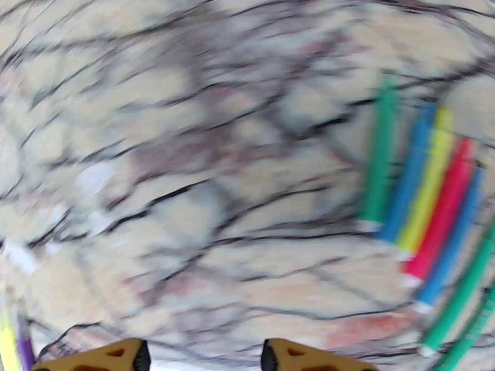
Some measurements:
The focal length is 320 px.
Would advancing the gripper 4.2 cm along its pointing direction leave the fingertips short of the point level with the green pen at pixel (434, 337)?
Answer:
No
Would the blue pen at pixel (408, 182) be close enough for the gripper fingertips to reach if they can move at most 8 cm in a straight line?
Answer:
No
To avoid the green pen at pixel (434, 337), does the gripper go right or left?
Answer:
left
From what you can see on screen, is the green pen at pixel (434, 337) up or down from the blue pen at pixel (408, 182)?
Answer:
down
